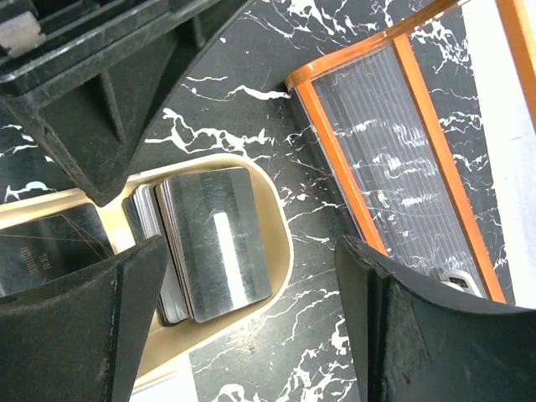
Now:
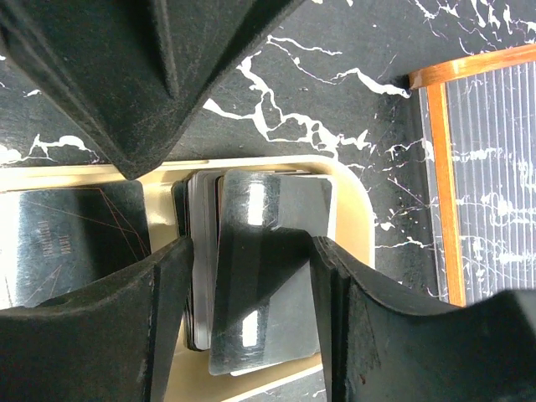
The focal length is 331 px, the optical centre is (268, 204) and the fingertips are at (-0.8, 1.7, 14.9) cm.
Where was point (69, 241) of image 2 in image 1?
[48, 258]
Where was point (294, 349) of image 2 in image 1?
[254, 294]
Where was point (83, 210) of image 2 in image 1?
[53, 233]
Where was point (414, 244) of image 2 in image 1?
[330, 206]
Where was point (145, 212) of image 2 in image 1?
[102, 224]
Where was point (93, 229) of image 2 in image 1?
[64, 246]
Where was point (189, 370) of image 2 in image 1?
[168, 336]
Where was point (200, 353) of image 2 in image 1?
[174, 326]
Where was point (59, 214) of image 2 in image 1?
[35, 240]
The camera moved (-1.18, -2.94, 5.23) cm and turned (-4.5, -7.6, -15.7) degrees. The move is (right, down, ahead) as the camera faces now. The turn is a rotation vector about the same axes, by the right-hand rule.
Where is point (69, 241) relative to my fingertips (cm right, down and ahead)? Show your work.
Same point in image 1: (48, 258)
Lens distortion: small
Without the rotation = (48, 258) rotated by (4.5, 7.6, 15.7) degrees = (104, 178)
Parallax in y = 178 - 241 = -63 px
Pixels from centre = 178 - 204 = -26 px
Depth = (focal length * move down - pixels from centre * move ahead) / parallax = (331 * (-2.94) - (-26) * 5.23) / (-63) = (-973.14 - (-135.98)) / (-63) = -837.16 / (-63) = 13.3 cm
Right of the camera = (x - centre x) * depth / focal length = (69 - 268) * 13.3 / 331 = -8.0 cm
Down from the camera = (y - centre y) * depth / focal length = (241 - 204) * 13.3 / 331 = 1.5 cm
From the fingertips = (right, down, depth) - fingertips = (-8.0, 1.5, 13.3) - (-0.8, 1.7, 14.9) = (-7.2, -0.2, -1.6) cm
If I closed now, would that point be between the fingertips? no
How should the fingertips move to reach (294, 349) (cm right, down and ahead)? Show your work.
Same point in image 1: (254, 294)
Lens distortion: small
Without the rotation = (254, 294) rotated by (4.5, 7.6, 15.7) degrees = (277, 266)
Parallax in y = 266 - 349 = -83 px
Pixels from centre = 266 - 204 = 62 px
Depth = (focal length * move down - pixels from centre * move ahead) / parallax = (331 * (-2.94) - 62 * 5.23) / (-83) = (-973.14 - 324.26) / (-83) = -1297.4 / (-83) = 15.6 cm
Right of the camera = (x - centre x) * depth / focal length = (294 - 268) * 15.6 / 331 = 1.2 cm
Down from the camera = (y - centre y) * depth / focal length = (349 - 204) * 15.6 / 331 = 6.8 cm
From the fingertips = (right, down, depth) - fingertips = (1.2, 6.8, 15.6) - (-0.8, 1.7, 14.9) = (2.0, 5.1, 0.7) cm
If I closed now, would that point be between the fingertips? no
